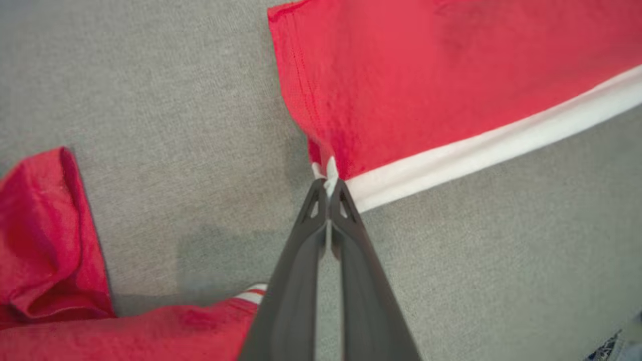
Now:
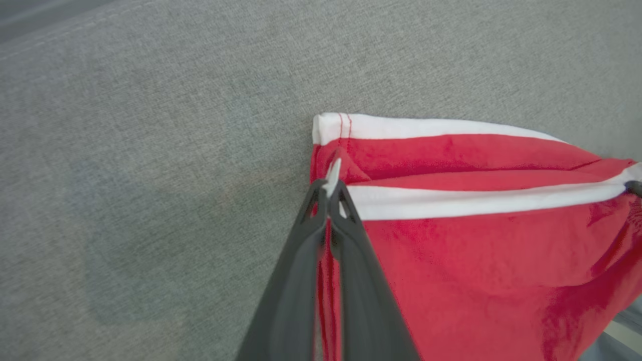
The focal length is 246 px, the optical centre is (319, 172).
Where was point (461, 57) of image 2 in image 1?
out of view
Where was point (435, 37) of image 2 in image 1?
out of view
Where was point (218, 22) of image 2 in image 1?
out of view
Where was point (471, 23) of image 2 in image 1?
out of view
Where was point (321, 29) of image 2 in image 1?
out of view
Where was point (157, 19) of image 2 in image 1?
out of view
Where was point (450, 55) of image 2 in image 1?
out of view
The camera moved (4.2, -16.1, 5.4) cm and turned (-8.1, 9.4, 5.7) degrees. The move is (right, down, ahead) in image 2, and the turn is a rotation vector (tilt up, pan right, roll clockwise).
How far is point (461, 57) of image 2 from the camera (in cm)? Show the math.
In image 1: out of view, so can't triangulate
Estimated depth ≈ 16.2 cm
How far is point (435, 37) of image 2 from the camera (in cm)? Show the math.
In image 1: out of view, so can't triangulate
Estimated depth ≈ 15.7 cm
